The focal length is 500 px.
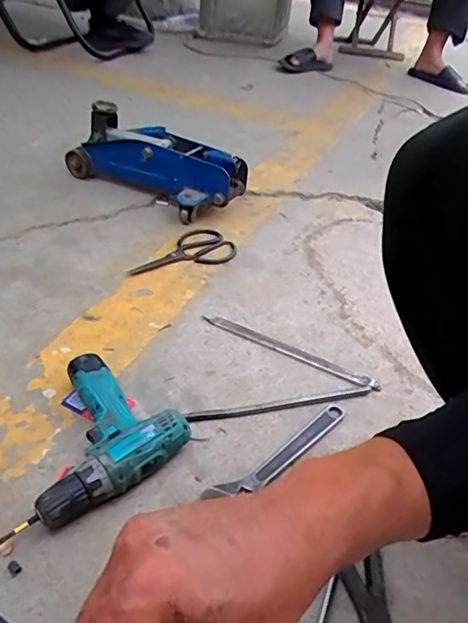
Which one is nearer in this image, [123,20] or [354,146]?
[354,146]

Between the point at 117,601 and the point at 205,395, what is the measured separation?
0.498 meters

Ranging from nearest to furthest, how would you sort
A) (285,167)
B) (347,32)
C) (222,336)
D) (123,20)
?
(222,336) < (285,167) < (123,20) < (347,32)

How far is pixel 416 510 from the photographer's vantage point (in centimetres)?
24.9

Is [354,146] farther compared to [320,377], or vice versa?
[354,146]

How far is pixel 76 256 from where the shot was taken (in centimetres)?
89.3

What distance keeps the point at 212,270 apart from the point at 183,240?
0.329 ft

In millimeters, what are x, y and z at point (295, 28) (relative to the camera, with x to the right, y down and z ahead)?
(287, -1324, 2340)

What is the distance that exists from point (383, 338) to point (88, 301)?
1.582ft

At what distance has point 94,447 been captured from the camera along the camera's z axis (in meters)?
0.573

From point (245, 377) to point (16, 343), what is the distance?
0.336m

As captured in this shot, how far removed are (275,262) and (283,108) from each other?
89.1 centimetres

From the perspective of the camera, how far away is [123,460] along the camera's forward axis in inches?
21.80

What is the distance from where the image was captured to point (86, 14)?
2042 millimetres

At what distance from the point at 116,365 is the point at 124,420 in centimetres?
13.2

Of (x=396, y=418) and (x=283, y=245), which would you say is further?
(x=283, y=245)

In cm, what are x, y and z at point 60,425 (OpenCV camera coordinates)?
(-22.0, 14.5, 63.5)

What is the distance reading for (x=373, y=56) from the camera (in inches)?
90.16

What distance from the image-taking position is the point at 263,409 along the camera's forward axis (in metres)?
0.678

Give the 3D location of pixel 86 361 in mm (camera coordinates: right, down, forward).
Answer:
(-196, 66, 662)

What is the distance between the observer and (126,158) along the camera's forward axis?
1.035 metres

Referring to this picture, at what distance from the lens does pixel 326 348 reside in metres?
0.776

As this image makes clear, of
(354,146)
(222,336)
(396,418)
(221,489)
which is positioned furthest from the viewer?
(354,146)
